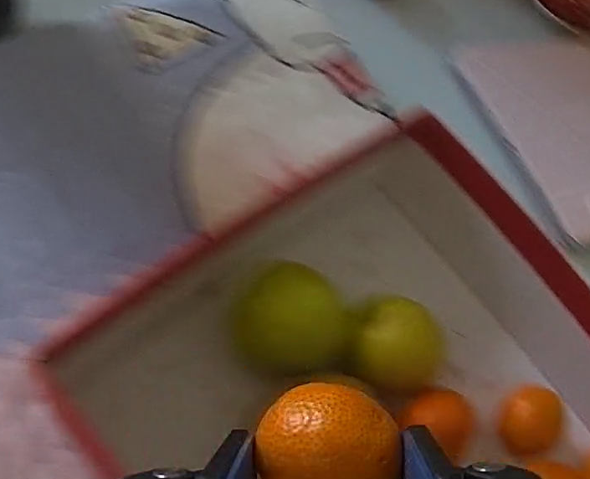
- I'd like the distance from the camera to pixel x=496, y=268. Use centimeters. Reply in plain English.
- Around 31.4cm.
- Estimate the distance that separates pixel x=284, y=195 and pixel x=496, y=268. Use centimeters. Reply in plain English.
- Roughly 12.7cm in a straight line.
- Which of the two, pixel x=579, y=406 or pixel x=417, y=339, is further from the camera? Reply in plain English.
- The farther one is pixel x=579, y=406.
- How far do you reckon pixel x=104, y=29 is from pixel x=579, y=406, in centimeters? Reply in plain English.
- Straight line: 34.1cm.
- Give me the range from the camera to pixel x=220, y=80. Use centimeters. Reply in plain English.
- 34.4cm from the camera.
